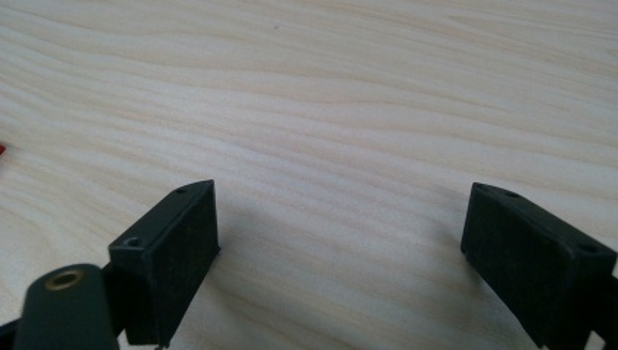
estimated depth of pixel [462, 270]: 9.8 cm.
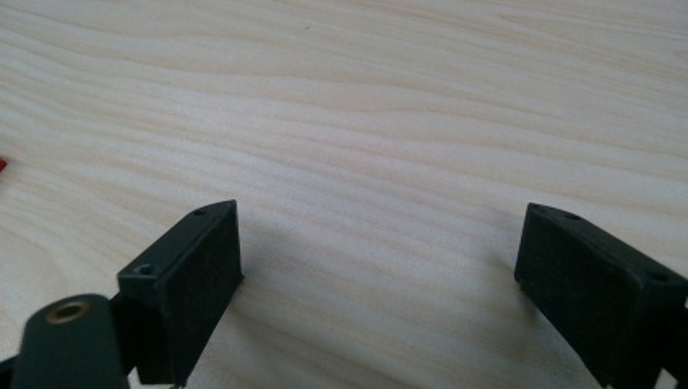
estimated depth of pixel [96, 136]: 12.6 cm.
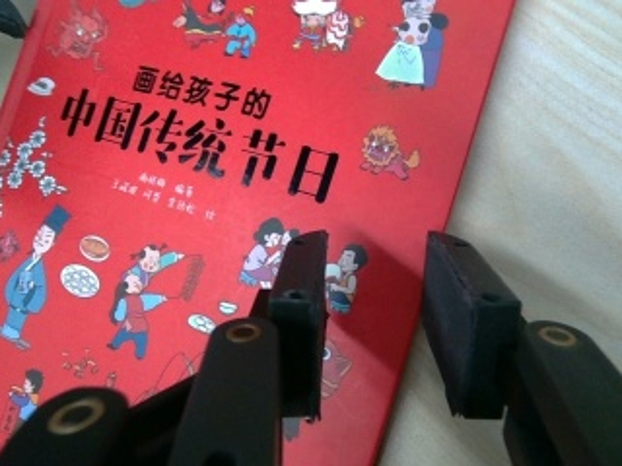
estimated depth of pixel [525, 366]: 6.4 cm.
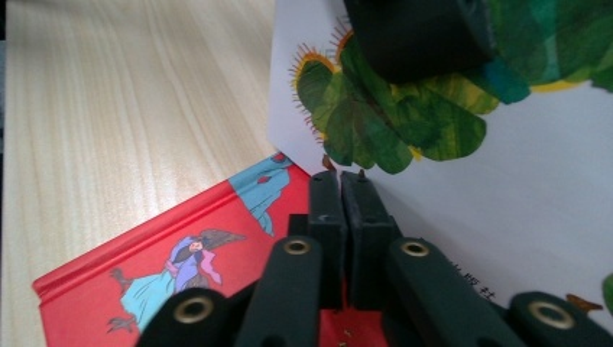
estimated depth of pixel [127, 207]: 12.7 cm.
